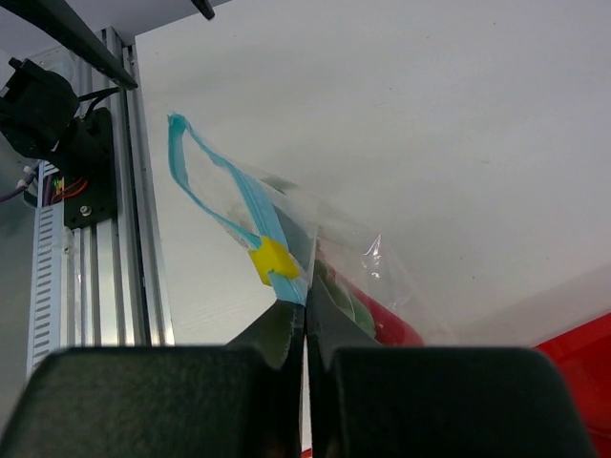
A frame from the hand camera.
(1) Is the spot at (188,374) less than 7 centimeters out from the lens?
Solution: yes
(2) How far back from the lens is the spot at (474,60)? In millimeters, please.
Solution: 494 millimeters, roughly.
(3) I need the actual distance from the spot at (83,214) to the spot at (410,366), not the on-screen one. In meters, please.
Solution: The distance is about 0.54 meters.
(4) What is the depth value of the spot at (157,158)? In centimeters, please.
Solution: 51 centimeters or so.
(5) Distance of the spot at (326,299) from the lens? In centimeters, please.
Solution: 11 centimeters or so.
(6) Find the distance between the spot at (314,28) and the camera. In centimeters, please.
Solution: 58 centimeters.
